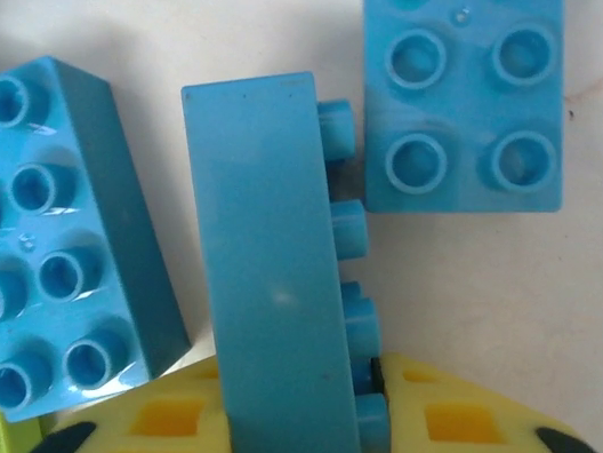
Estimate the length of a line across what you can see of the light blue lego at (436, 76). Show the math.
Actual size ≈ 3.1 cm
Opposite edges: (366, 76), (562, 76)
Apparent size = 562 - 366 = 196 px
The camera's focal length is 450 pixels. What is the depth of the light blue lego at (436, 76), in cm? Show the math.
Distance = focal length · actual size / apparent size = 450 · 3.1 / 196 = 7.1 cm
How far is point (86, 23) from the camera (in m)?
0.10
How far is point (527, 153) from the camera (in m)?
0.07
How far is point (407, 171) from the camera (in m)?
0.07
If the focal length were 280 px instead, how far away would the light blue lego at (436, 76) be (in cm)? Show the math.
Distance = focal length · actual size / apparent size = 280 · 3.1 / 196 = 4.4 cm
